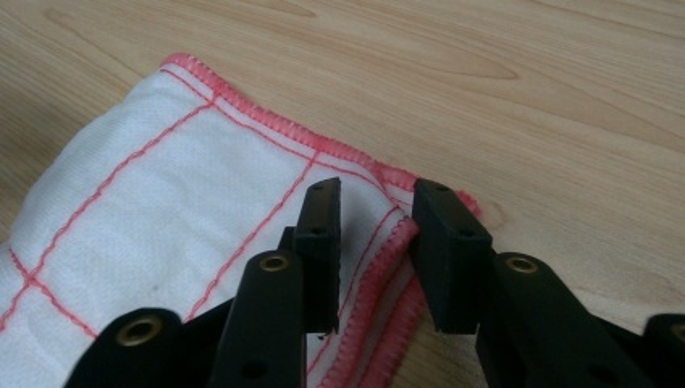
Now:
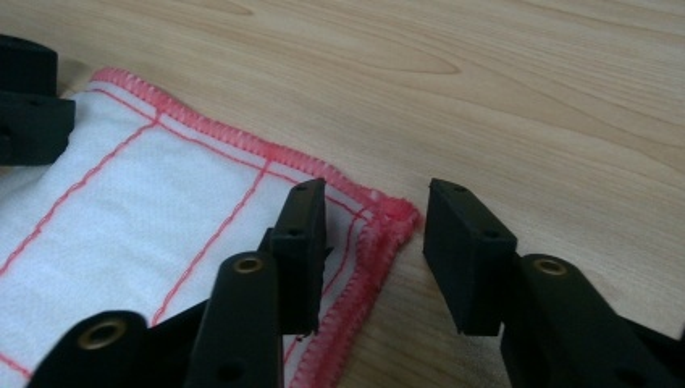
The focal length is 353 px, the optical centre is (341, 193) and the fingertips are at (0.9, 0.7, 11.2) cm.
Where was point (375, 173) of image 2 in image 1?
[435, 169]
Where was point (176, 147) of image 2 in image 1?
[231, 131]
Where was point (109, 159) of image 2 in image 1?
[168, 133]
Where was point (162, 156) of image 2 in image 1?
[218, 136]
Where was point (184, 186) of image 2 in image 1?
[239, 169]
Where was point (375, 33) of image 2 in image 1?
[435, 38]
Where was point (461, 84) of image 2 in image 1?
[520, 89]
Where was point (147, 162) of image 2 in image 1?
[204, 141]
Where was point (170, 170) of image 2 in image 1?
[225, 151]
